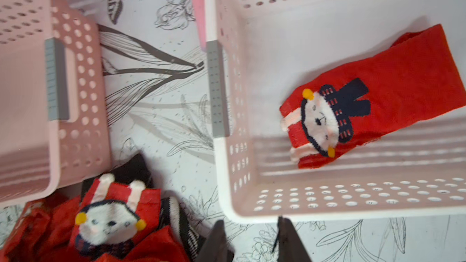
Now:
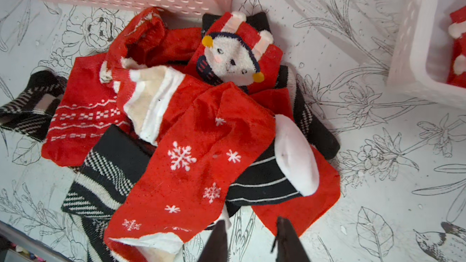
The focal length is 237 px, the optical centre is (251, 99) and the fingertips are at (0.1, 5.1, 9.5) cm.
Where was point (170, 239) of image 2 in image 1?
out of view
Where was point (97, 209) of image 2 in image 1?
out of view
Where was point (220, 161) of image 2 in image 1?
out of view
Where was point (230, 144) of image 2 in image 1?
out of view
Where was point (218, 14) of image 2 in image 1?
[95, 177]
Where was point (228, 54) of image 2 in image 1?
[103, 221]
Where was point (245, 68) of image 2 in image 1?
[127, 220]
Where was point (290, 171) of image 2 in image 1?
out of view
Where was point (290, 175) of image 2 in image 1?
out of view
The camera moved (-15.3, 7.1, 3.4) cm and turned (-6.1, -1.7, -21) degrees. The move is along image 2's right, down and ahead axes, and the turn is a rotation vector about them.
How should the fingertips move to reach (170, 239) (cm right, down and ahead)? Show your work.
In image 1: out of view, so can't triangulate
Depth ≈ 24.6 cm
Right of the camera ≈ -8.4 cm
Down from the camera ≈ 13.6 cm
From the fingertips = (right, down, depth) - fingertips = (-8.4, 13.6, 24.6) - (0.1, 5.1, 9.5) = (-8.5, 8.5, 15.1) cm
Would the fingertips close on that exact spot? no
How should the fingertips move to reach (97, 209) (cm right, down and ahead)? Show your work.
In image 1: out of view, so can't triangulate
Depth ≈ 22.0 cm
Right of the camera ≈ -14.3 cm
Down from the camera ≈ 9.6 cm
From the fingertips = (right, down, depth) - fingertips = (-14.3, 9.6, 22.0) - (0.1, 5.1, 9.5) = (-14.4, 4.5, 12.5) cm
Would the fingertips close on that exact spot? no
